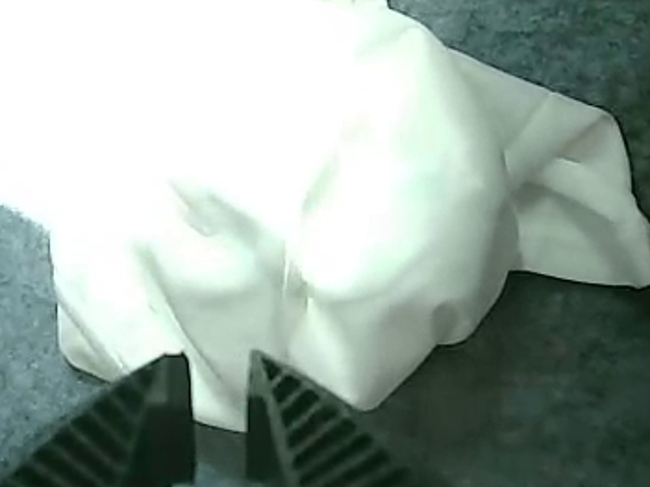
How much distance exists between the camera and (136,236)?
272 mm

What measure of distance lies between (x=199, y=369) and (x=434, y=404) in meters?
0.081

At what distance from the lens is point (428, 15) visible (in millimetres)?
315

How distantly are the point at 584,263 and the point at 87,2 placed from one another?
0.220 metres

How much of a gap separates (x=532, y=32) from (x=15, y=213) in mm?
209

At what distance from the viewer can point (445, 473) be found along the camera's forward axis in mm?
281

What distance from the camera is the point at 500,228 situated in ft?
0.841

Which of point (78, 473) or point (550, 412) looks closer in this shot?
point (78, 473)

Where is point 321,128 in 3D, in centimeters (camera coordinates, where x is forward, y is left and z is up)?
(25.7, 0.1, 3.5)

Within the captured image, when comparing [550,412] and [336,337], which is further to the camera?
[550,412]

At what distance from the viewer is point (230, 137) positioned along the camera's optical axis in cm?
24.8

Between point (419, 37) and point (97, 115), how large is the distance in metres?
0.140

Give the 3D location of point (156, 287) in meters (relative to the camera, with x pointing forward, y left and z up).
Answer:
(0.275, 0.056, -0.015)

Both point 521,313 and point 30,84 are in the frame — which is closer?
point 521,313

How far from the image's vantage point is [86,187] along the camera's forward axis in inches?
12.48

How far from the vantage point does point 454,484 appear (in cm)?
28.0

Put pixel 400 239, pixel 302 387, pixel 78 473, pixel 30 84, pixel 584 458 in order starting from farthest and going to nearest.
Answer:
pixel 30 84, pixel 584 458, pixel 400 239, pixel 302 387, pixel 78 473

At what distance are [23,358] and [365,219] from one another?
153 millimetres

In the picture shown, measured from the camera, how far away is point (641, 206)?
11.42 inches

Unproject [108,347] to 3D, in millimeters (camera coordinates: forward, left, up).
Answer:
(288, 76, -37)

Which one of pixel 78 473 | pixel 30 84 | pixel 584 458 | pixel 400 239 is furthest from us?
pixel 30 84

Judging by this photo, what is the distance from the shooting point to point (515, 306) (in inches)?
11.41

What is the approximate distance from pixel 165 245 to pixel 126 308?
0.146 ft
